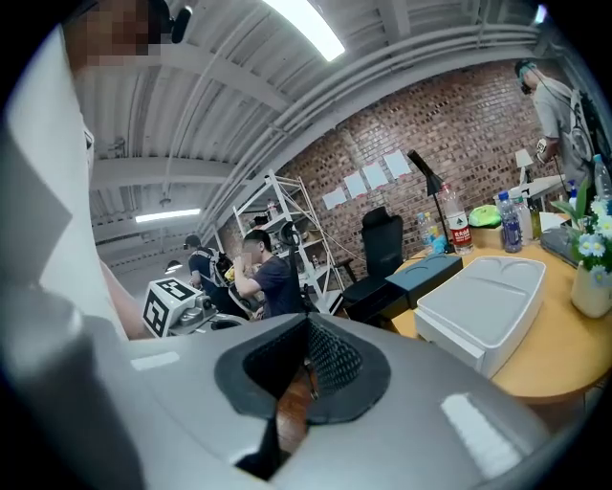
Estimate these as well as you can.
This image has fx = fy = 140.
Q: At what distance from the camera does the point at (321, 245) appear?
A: Roughly 217.6 centimeters from the viewpoint.
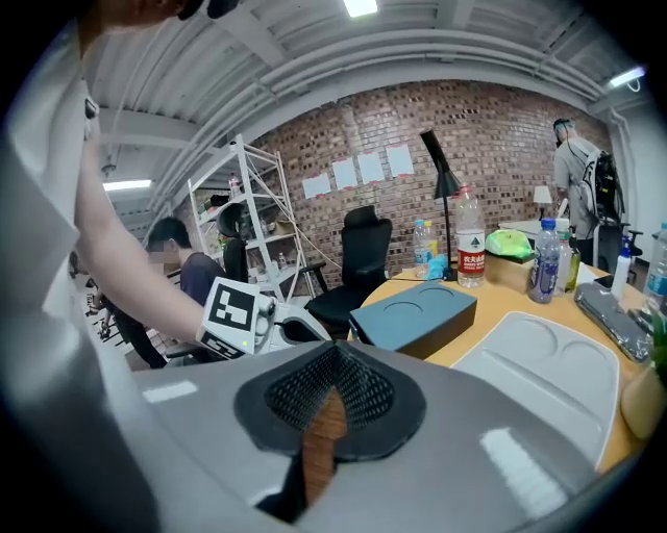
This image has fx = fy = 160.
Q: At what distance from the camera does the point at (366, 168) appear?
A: Roughly 142.6 centimeters from the viewpoint.
